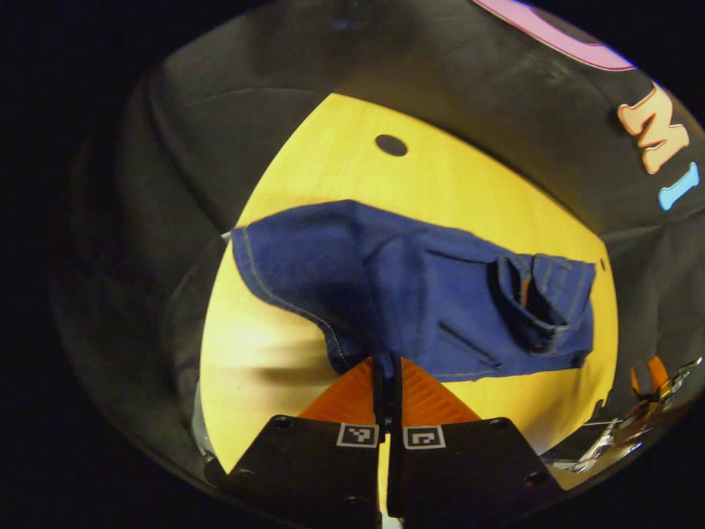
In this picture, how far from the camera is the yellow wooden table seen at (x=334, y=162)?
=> 26.4 cm
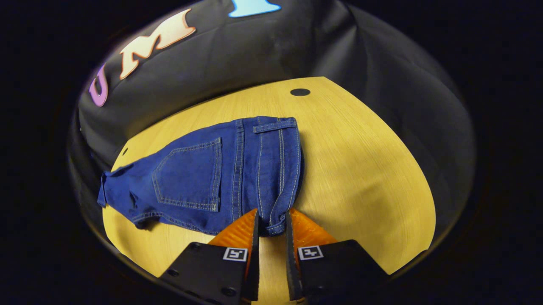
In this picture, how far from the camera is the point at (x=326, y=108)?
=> 27.8 cm
